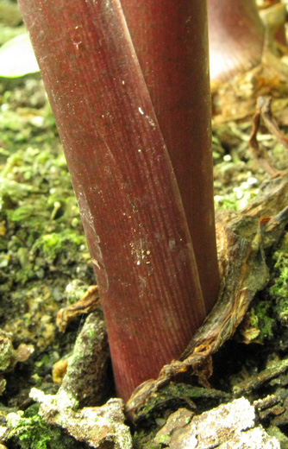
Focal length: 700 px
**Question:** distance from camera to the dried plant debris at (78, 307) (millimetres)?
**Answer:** 188 mm

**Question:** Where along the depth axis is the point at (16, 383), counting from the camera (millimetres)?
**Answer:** 183 mm

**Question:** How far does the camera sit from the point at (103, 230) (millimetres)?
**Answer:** 160 mm

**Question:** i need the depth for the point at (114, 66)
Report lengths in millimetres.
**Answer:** 147 mm

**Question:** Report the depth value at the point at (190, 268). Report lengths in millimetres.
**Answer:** 164 mm

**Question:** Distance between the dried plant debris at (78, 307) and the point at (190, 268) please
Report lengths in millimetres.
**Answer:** 39 mm

